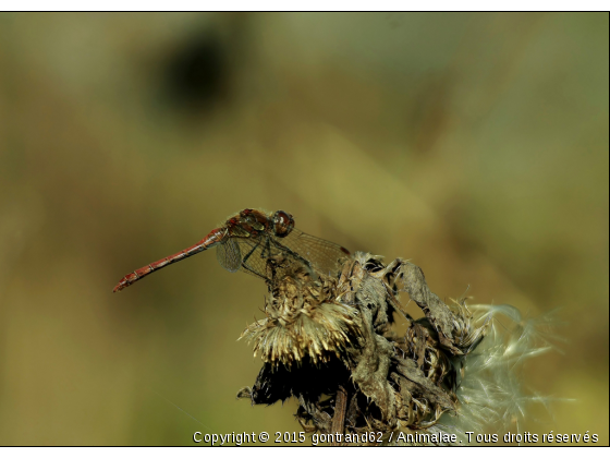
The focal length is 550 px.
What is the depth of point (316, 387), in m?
0.077
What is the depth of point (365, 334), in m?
0.074
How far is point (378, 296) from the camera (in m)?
0.080
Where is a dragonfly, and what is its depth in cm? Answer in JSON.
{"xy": [255, 248], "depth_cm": 10.6}
